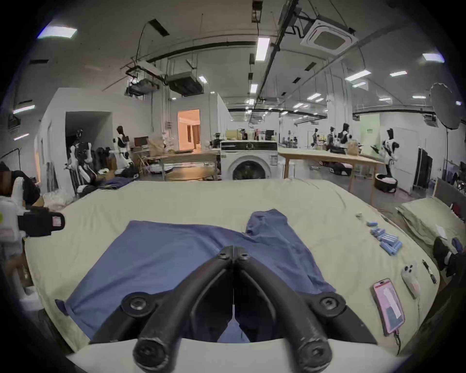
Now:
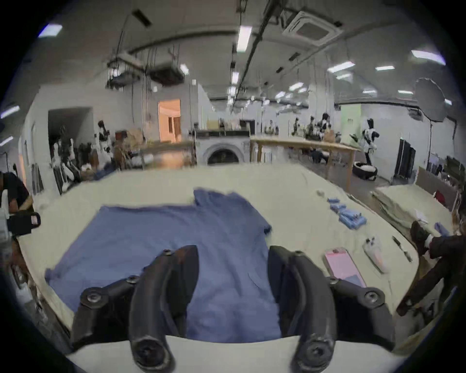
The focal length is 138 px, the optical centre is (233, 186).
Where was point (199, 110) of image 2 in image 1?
[218, 120]
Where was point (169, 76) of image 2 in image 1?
[188, 86]
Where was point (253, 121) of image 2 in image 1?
[271, 131]
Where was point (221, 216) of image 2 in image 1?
[269, 249]
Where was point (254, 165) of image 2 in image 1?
[289, 183]
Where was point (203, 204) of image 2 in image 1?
[246, 233]
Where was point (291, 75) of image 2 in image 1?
[308, 85]
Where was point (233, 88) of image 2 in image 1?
[251, 98]
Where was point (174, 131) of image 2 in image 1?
[192, 140]
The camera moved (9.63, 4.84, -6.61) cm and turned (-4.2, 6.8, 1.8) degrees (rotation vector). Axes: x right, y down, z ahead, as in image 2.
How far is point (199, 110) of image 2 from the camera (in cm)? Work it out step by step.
In image 1: (218, 120)
Lens distortion: too large to triangulate
Estimated depth ≈ 568.2 cm
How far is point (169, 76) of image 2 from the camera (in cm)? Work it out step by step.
In image 1: (188, 86)
Lens distortion: too large to triangulate
Estimated depth ≈ 375.8 cm
